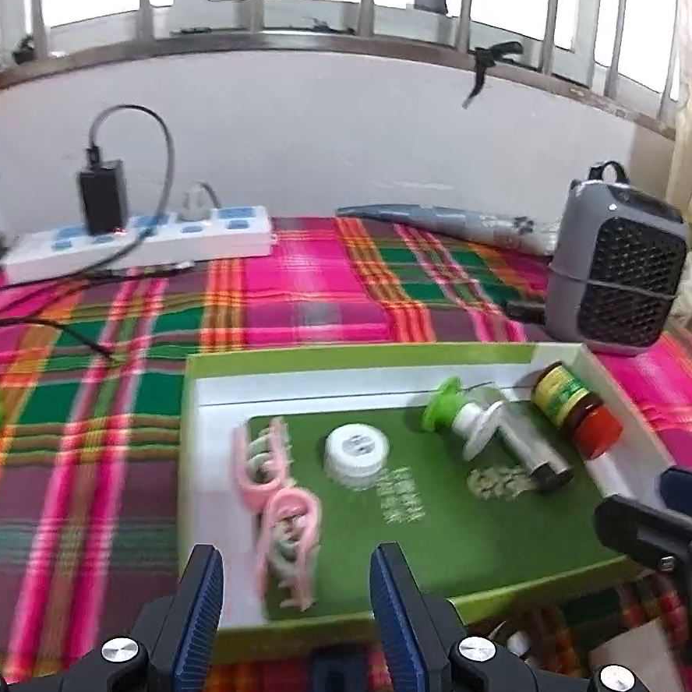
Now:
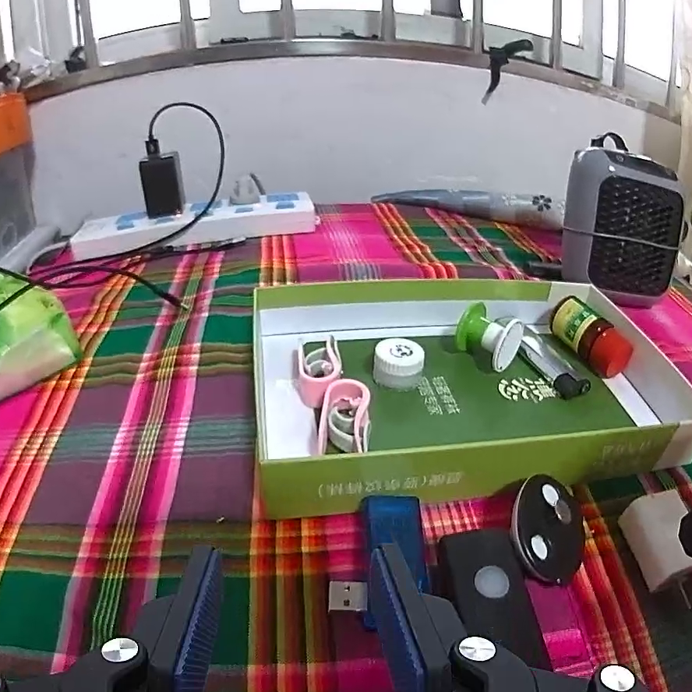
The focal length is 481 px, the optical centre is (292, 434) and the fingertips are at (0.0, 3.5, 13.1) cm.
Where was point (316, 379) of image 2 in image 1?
[258, 486]
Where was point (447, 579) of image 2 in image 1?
out of view
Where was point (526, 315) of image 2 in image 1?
[504, 379]
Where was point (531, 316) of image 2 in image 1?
[510, 380]
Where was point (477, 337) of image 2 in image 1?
[448, 419]
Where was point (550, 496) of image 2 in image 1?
[517, 646]
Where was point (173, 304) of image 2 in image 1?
[105, 355]
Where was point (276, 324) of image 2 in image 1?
[216, 393]
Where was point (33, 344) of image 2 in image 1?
out of view
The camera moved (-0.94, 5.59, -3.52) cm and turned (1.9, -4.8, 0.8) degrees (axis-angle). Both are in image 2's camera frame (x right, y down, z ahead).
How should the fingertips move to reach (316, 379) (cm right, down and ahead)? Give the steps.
In image 1: (258, 486)
Lens distortion: small
Without the rotation = (258, 486) rotated by (-1.9, 4.8, -0.8) degrees = (299, 502)
Shift in y = 502 - 379 = 123 px
Pixels from centre = 502 - 434 = 68 px
Depth = (focal length * move down - pixels from centre * move ahead) / shift = (481 * 5.59 - 68 * (-3.52)) / 123 = (2688.79 - (-239.36)) / 123 = 2928.15 / 123 = 23.8 cm
Right of the camera = (x - centre x) * depth / focal length = (316 - 292) * 23.8 / 481 = 1.2 cm
Down from the camera = (y - centre y) * depth / focal length = (379 - 434) * 23.8 / 481 = -2.7 cm
From the fingertips = (right, down, depth) - fingertips = (1.2, -2.7, 23.8) - (0.0, 3.5, 13.1) = (1.2, -6.2, 10.7) cm
Between the fingers? no
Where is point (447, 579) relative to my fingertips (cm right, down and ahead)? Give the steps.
In image 1: out of view, so can't triangulate
Depth by eye ~ 15.3 cm
Right of the camera ~ 5.3 cm
Down from the camera ~ 4.9 cm
From the fingertips = (right, down, depth) - fingertips = (5.3, 4.9, 15.3) - (0.0, 3.5, 13.1) = (5.3, 1.4, 2.2) cm
Between the fingers? no
